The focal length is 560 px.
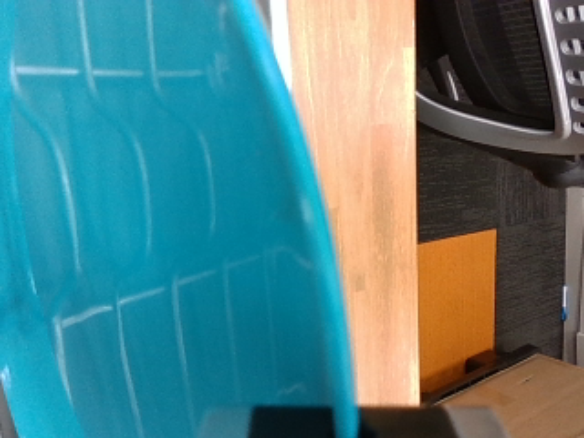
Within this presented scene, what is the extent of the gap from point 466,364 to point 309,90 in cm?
141.0

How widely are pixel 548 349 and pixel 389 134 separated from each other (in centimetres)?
166.6

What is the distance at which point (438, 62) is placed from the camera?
115.8cm

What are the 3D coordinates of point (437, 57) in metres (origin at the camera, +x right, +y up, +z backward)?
(0.207, 0.245, -0.856)

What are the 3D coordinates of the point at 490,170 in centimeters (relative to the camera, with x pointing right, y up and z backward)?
(51.4, 12.9, -152.8)

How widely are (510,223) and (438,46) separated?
0.897 metres

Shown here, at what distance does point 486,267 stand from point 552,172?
31.34 inches

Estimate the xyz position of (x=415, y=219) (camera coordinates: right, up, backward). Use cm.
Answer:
(7.6, -0.1, -37.1)

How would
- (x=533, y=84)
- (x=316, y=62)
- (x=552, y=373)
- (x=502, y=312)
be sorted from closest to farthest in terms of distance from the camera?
1. (x=316, y=62)
2. (x=533, y=84)
3. (x=552, y=373)
4. (x=502, y=312)

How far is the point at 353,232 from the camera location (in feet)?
1.125

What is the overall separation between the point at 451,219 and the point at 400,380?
1137mm

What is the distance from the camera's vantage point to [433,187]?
1417mm

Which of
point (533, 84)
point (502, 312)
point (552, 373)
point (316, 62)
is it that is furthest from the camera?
point (502, 312)

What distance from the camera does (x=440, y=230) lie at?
4.751 feet

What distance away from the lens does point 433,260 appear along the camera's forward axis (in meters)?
1.444

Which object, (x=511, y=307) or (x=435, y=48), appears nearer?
(x=435, y=48)

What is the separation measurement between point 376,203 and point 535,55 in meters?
0.554

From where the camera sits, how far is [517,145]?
2.553 feet

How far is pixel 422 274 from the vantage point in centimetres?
142.8

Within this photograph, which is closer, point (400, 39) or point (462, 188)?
point (400, 39)

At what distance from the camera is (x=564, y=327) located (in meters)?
1.813

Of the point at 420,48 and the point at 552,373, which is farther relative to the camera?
the point at 552,373

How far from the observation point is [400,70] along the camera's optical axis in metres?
0.346
